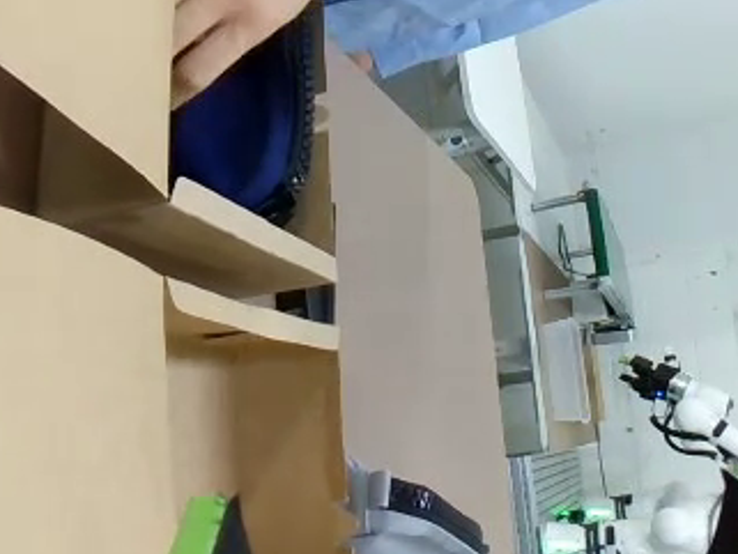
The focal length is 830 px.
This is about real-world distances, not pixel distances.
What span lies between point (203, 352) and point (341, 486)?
0.393ft

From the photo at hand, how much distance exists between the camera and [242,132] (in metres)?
0.507

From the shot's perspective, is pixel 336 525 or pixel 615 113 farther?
pixel 615 113

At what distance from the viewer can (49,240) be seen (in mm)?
271

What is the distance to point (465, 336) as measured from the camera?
43.02 inches

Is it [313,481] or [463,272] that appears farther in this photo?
[463,272]

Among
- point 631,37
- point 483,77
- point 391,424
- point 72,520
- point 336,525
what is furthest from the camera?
point 631,37

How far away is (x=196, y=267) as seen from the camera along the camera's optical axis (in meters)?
0.474

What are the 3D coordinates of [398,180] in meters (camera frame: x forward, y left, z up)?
(0.945, -0.033, 0.110)

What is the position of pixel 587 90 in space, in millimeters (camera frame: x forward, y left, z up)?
(3390, -916, 794)

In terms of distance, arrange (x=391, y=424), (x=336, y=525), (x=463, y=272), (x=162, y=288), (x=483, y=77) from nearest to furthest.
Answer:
(x=162, y=288) < (x=336, y=525) < (x=391, y=424) < (x=463, y=272) < (x=483, y=77)

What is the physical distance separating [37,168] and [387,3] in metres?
0.502

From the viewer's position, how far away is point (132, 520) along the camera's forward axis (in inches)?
11.55

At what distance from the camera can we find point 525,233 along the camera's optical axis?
2175mm

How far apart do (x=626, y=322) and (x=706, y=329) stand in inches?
23.04

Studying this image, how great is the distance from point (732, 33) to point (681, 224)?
0.873m

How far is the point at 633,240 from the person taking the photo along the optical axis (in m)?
3.494

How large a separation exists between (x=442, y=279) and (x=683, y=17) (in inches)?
94.44

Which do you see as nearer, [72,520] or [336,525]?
[72,520]

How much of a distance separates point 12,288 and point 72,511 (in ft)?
0.245

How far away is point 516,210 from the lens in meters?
2.137

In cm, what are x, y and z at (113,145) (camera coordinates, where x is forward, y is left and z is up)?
(32.5, 10.4, 5.3)

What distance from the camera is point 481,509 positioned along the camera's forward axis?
104.8cm
